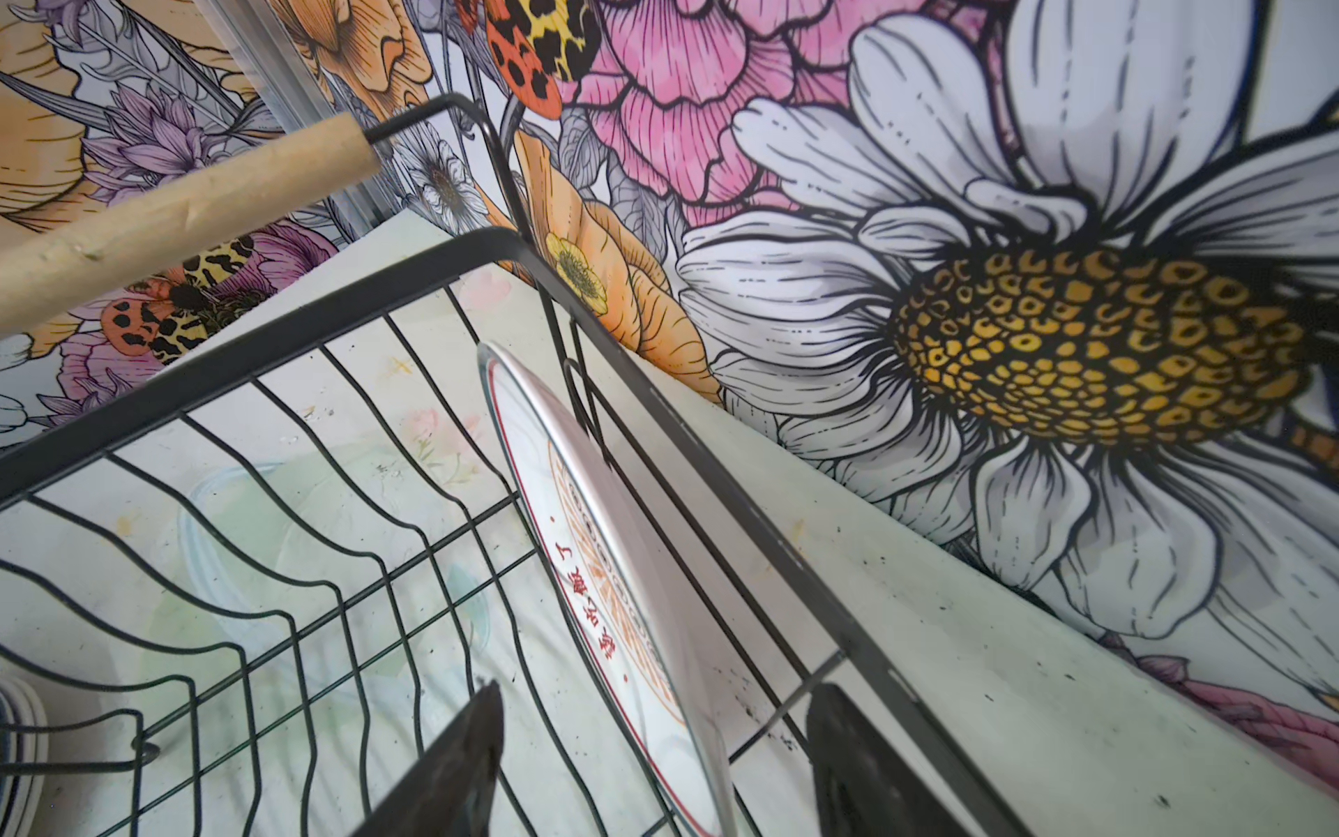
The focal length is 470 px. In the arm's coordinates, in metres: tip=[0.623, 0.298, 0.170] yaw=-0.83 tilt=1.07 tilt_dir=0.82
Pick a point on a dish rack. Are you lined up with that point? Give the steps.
Dish rack: pixel (197, 734)
Going straight down, the gripper lands at: (696, 754)
Gap right in the image ~ -0.273 m
Gap up in the image ~ 0.013 m
Image right, in the arm's axes = (cos(yaw), sin(yaw)) = (cos(-0.83), sin(-0.83)) = (0.675, -0.738)
Image up, in the arm's axes = (-sin(yaw), cos(yaw)) = (0.738, 0.675)
Move = gap right * image right + gap up * image up = -0.273 * (0.675, -0.738) + 0.013 * (0.738, 0.675) = (-0.175, 0.210) m
Goal = tip + move = (0.623, 0.298) + (-0.175, 0.210) = (0.448, 0.508) m
Distance to move = sqrt((-0.175)**2 + 0.210**2) = 0.273 m
Lined up (within 0.02 m)? 0.273 >= 0.02, so no
